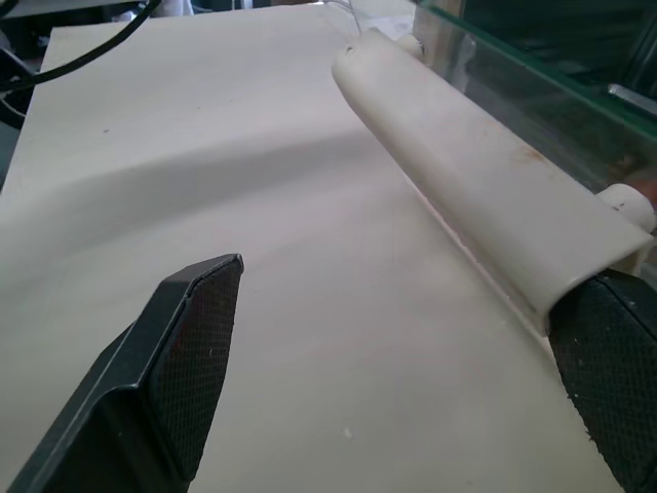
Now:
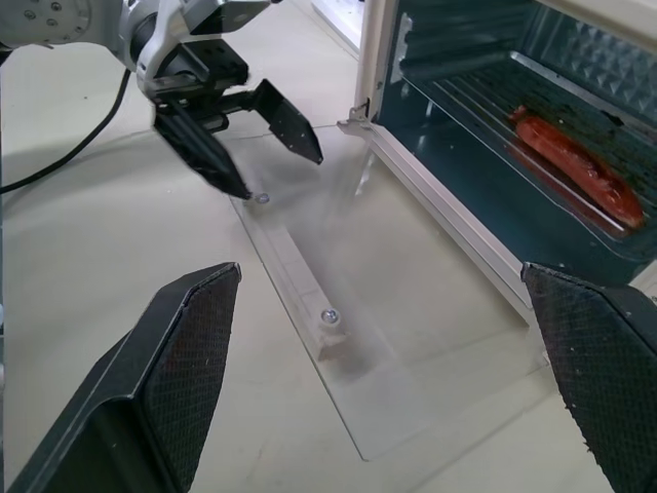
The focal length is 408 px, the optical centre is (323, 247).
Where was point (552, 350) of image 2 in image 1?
on the gripper
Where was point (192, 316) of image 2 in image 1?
on the gripper
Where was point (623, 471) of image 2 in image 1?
on the gripper
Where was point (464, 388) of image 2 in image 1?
out of view
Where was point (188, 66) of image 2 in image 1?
moved
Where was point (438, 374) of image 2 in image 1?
out of view
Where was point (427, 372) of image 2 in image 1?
out of view
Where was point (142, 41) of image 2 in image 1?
moved
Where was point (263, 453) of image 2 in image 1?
out of view
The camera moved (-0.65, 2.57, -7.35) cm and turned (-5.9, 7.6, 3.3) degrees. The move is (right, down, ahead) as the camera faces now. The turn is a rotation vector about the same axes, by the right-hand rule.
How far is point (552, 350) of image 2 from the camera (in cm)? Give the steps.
In image 1: it moves with the camera, so can't triangulate
Depth ≈ 8.9 cm
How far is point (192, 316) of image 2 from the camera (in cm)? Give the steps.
In image 1: it moves with the camera, so can't triangulate
Depth ≈ 7.4 cm
